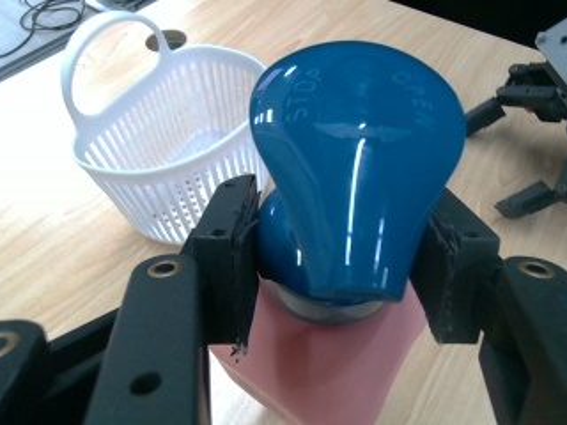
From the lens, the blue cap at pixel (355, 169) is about 71 mm away.
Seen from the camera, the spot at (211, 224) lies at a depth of 86 mm.
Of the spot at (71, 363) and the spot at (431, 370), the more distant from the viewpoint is the spot at (431, 370).
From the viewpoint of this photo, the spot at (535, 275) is 70 mm away.
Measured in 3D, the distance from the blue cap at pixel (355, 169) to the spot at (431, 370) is 220 mm.
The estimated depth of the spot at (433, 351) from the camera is 250 mm.
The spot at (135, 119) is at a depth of 284 mm.
